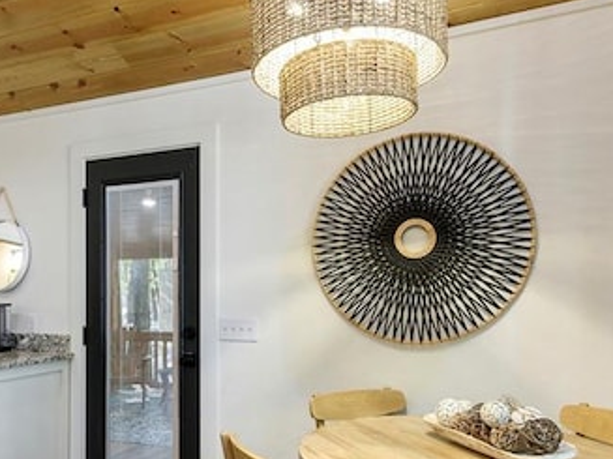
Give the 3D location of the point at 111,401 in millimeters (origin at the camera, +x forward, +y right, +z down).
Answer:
(2892, -1105, 976)

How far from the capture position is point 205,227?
9.19 ft

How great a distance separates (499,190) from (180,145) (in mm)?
1580

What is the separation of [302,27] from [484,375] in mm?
1646

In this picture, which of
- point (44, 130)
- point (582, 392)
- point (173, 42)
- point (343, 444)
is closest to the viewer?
point (343, 444)

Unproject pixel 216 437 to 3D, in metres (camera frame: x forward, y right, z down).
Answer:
(2.64, -0.46, 1.07)

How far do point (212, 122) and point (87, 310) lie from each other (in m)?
1.27

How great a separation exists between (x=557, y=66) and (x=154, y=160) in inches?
76.5

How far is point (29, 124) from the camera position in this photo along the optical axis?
10.7ft

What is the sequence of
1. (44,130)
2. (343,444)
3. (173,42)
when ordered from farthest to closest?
(44,130) > (173,42) > (343,444)

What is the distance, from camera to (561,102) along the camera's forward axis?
241 centimetres

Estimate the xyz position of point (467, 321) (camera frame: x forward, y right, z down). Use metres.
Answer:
(2.37, 0.68, 0.40)

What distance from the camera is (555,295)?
2.31 meters

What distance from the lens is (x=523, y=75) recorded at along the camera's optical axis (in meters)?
2.46

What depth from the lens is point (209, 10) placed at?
2.48 metres

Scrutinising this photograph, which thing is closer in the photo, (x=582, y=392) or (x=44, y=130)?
(x=582, y=392)

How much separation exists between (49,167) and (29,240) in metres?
0.46

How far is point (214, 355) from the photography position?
271 cm

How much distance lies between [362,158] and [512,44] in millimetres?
763

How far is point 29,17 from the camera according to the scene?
2.56m

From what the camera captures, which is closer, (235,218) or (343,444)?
(343,444)

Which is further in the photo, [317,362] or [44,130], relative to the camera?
[44,130]

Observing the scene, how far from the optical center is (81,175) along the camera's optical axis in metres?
3.09
